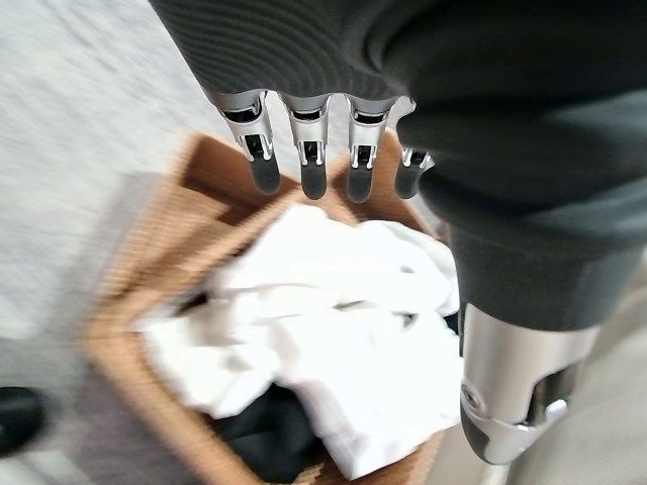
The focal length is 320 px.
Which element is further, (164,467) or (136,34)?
(136,34)

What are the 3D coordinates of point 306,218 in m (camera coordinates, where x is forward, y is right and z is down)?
(0.280, -0.021, -0.037)

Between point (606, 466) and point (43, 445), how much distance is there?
1.839 ft

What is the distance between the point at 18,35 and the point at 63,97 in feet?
0.336

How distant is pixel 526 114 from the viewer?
4.5 cm

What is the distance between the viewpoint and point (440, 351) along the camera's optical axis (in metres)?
0.303

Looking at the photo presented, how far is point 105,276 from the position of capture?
0.393m

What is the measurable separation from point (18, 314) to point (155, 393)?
261 mm

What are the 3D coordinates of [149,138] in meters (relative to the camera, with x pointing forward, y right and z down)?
(0.470, -0.270, -0.182)

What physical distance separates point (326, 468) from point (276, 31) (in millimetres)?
373

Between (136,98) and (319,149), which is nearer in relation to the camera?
(319,149)

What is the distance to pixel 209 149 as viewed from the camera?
16.00 inches

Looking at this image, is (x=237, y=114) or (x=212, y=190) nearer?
(x=237, y=114)

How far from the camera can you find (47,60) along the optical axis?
0.426m

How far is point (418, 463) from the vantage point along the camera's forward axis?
0.288 meters

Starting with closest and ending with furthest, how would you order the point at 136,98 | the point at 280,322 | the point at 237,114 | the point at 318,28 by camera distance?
the point at 318,28, the point at 237,114, the point at 280,322, the point at 136,98

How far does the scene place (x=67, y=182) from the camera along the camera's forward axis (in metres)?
0.401

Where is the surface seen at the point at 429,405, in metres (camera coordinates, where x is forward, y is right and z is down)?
(0.287, 0.091, 0.133)

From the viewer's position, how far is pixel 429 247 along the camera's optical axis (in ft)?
1.197

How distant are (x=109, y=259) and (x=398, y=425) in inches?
15.44

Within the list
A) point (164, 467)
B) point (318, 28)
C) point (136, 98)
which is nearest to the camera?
point (318, 28)

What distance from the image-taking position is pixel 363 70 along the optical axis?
69 mm

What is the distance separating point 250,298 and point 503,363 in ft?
0.711
